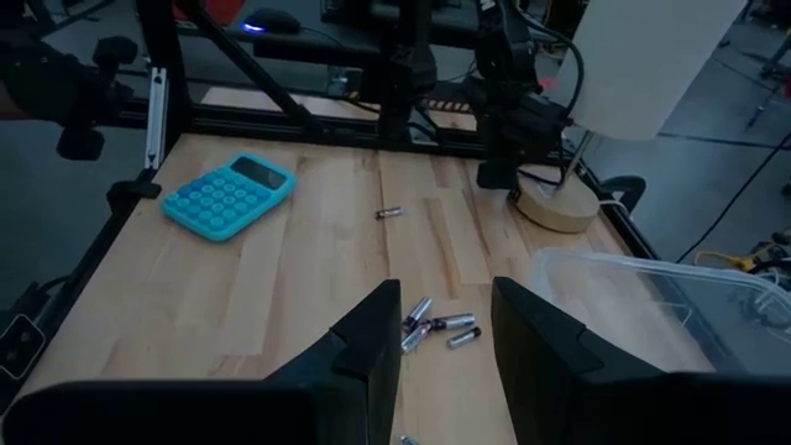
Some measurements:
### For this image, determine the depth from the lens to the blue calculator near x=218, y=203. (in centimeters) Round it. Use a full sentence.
From the viewpoint of this photo, the blue calculator near x=218, y=203 is 52 centimeters away.

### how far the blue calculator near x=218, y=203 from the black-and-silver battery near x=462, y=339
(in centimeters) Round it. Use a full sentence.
As the crow flies, the blue calculator near x=218, y=203 to the black-and-silver battery near x=462, y=339 is 35 centimeters.

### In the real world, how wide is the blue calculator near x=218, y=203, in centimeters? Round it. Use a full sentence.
The breadth of the blue calculator near x=218, y=203 is about 16 centimeters.

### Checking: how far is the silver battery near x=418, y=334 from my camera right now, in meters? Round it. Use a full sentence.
The camera is separated from the silver battery near x=418, y=334 by 0.44 meters.

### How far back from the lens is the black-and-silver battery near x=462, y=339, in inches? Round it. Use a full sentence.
The distance from the camera to the black-and-silver battery near x=462, y=339 is 18 inches.

